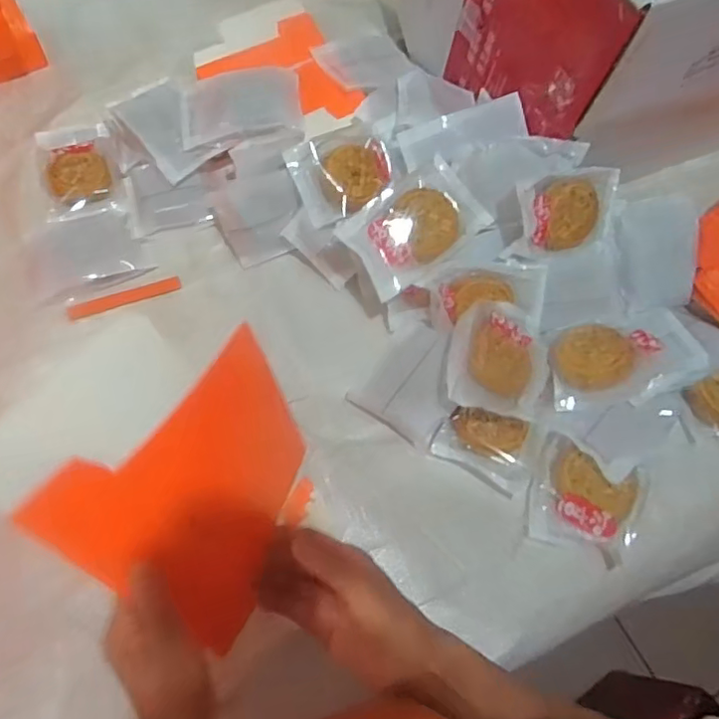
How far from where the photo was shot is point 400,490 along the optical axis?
1.742 ft

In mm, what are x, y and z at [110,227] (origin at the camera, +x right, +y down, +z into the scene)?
(-280, -149, 597)

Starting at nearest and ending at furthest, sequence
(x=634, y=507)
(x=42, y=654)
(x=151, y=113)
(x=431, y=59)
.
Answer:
(x=42, y=654)
(x=634, y=507)
(x=151, y=113)
(x=431, y=59)

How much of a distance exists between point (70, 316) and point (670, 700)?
979 millimetres

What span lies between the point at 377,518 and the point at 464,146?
0.371 m

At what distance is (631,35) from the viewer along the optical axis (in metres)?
0.459

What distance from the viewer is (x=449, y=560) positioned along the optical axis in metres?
0.515

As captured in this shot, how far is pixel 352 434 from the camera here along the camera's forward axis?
55.2cm

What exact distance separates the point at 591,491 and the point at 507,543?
89mm

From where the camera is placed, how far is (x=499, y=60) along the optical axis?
1.971 feet

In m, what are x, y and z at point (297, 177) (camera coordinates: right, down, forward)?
(-0.067, -0.192, 0.581)

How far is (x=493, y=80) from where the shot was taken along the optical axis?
62.5 centimetres

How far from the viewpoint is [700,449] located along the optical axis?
593 millimetres

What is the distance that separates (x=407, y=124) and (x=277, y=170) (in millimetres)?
149

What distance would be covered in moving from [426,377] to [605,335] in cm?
17.8

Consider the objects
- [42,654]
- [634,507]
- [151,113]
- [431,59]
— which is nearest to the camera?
[42,654]

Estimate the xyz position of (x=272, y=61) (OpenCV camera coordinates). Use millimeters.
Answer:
(-109, -367, 668)

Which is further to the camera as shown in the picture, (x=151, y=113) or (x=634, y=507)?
(x=151, y=113)

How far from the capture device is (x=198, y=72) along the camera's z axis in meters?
0.656

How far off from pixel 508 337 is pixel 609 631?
0.896 metres

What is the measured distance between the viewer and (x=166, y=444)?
30.2 cm

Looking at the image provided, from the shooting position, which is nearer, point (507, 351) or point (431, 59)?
point (507, 351)

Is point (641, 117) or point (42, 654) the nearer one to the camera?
point (42, 654)
